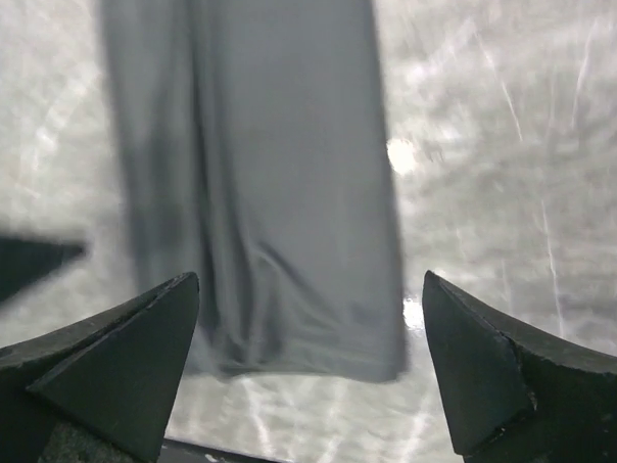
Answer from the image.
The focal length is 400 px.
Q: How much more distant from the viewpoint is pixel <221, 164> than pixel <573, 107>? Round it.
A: 0.10m
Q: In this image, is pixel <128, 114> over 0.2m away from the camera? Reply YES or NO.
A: YES
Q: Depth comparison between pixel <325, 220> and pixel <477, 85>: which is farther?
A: Pixel <325, 220>
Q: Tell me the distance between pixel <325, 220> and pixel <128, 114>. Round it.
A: 0.19m
